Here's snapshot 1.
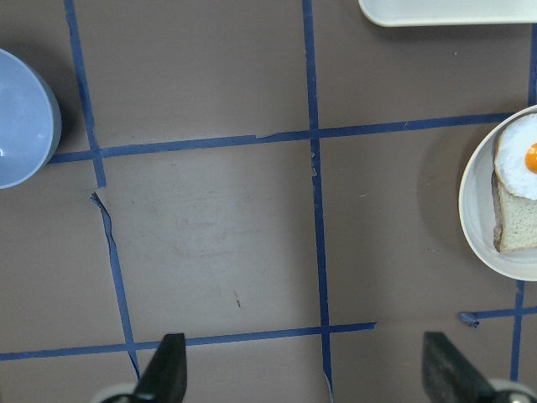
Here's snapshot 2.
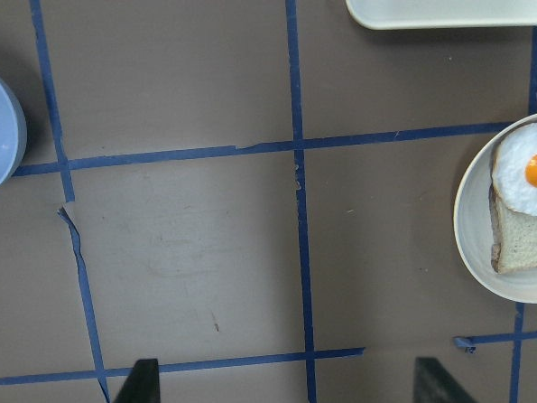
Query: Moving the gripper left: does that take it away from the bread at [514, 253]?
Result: yes
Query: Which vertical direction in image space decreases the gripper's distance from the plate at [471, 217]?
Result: up
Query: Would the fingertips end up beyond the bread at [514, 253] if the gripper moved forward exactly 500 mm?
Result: yes
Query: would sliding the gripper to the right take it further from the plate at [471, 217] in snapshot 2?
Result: no
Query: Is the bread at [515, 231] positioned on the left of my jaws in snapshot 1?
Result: no
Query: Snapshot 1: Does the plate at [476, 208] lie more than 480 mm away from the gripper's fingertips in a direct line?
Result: no
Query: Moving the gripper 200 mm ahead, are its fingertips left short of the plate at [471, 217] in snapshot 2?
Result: yes
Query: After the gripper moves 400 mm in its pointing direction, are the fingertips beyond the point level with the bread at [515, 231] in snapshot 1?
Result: yes
